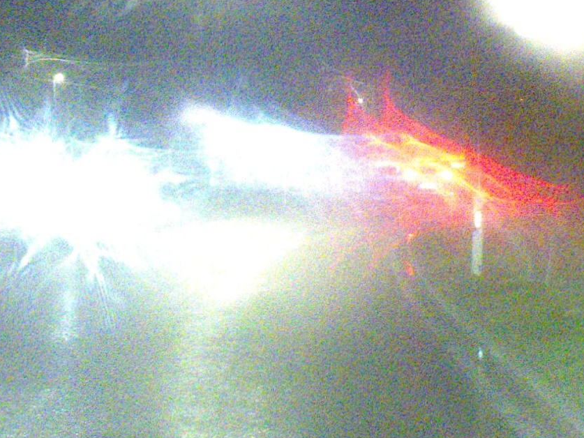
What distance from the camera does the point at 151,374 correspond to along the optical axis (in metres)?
17.6

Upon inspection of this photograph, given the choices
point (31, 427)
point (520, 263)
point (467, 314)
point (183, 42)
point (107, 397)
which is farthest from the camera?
point (183, 42)

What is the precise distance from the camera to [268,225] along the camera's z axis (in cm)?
7074

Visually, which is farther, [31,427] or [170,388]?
[170,388]

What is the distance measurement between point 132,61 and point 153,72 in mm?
719

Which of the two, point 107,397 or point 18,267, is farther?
point 18,267

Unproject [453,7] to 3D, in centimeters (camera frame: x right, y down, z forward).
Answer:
(166, -216, 2448)

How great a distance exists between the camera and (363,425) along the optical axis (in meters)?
14.1

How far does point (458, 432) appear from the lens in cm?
1380

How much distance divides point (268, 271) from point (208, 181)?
3197 millimetres

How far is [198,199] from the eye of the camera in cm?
7074

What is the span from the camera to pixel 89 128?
7049 centimetres

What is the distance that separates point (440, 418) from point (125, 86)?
5655 centimetres

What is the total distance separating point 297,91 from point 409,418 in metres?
56.5

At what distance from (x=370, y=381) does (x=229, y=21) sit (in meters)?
53.6

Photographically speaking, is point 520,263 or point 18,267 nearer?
point 520,263

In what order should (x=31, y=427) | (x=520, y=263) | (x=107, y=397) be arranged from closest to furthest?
1. (x=31, y=427)
2. (x=107, y=397)
3. (x=520, y=263)

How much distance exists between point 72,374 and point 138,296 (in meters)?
53.1

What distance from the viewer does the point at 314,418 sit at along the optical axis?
48.0 ft

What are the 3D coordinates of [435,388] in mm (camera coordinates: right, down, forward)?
(992, 1165, 16573)

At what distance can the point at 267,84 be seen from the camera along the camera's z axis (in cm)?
7071

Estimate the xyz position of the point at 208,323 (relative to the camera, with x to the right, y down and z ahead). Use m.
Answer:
(-2.47, 3.05, 70.50)

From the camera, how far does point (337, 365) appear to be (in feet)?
60.1
